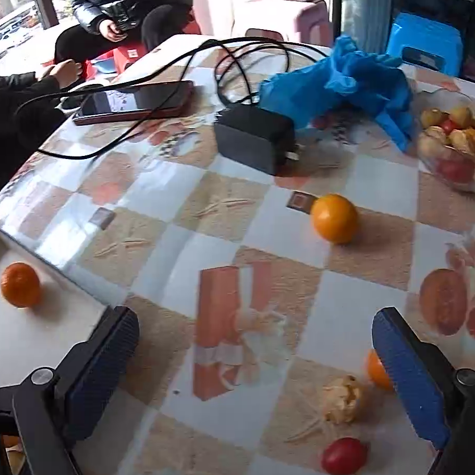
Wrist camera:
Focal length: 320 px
To make space for a caption beside the peeled fruit at (343, 397), away from the phone at (137, 102), should the image be padded on the right or left edge?
Right
If someone pokes the left side of the red tomato at (344, 455) from the camera's perspective, does it slide closer or farther with respect to the phone at (137, 102)?
Farther
To slide the peeled fruit at (343, 397) away from the centre of the photo, which side of it should you push on, right or left?
Left
Which side of the black charger at (255, 139) is the midpoint between the black charger at (255, 139) and the red tomato at (344, 455), right or left?
Right
Would turning the camera left reduce the error in centring the lone orange at (333, 217)?
No
Seen from the reverse side of a transparent slide of this photo, which side of the black charger at (255, 139) is the lone orange at (333, 217) on: right or left?
Left
